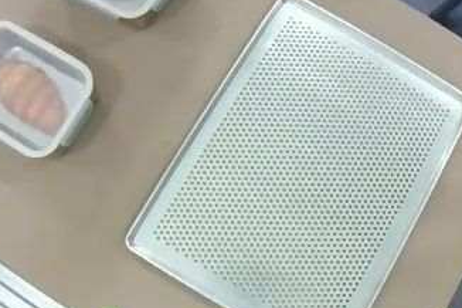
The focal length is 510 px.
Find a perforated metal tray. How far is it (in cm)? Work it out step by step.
Pixel: (308, 176)
Endpoints: (202, 114), (407, 238)
Apparent size = √((407 − 202)² + (238 − 114)²) = 240 px
Real size ≈ 30.9 cm
Depth = focal length × real size / apparent size = 510 × 30.9 / 240 = 65.7 cm
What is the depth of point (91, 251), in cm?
62.4
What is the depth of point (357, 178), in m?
0.655
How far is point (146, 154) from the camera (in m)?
0.646
